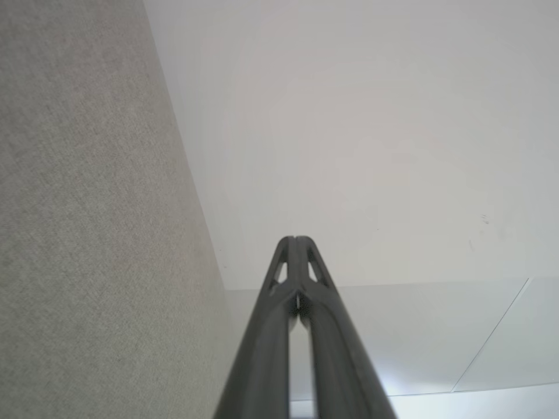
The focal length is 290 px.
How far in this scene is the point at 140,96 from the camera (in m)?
0.289

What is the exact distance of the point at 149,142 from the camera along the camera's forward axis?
0.301 metres

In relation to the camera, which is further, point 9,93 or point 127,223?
point 127,223

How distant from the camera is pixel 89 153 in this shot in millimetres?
211

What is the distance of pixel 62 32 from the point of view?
7.44 inches

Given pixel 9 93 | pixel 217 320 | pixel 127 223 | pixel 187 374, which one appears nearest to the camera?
pixel 9 93

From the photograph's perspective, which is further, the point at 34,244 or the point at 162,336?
the point at 162,336

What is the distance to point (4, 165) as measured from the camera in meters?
0.149

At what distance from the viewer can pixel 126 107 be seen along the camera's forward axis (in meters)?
0.261

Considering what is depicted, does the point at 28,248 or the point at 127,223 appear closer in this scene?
the point at 28,248

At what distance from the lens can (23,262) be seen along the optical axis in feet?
0.519

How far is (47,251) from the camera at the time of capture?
6.83 inches

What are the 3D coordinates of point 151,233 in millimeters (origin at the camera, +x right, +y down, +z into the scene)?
(-128, 24, 295)

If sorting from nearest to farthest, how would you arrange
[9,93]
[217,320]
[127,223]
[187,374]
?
[9,93] → [127,223] → [187,374] → [217,320]

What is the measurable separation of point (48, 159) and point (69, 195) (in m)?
0.026

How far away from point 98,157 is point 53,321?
0.115 meters

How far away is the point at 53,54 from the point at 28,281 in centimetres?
14.0

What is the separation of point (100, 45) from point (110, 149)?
84 millimetres

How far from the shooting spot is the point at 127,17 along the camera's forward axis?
27.1cm

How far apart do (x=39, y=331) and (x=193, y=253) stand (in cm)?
25.1

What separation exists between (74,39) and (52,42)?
2.4cm

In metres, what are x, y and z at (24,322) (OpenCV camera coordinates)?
(-0.137, 0.061, 0.158)

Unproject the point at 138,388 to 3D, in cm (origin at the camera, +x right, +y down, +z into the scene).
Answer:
(-12.6, 16.1, 26.4)
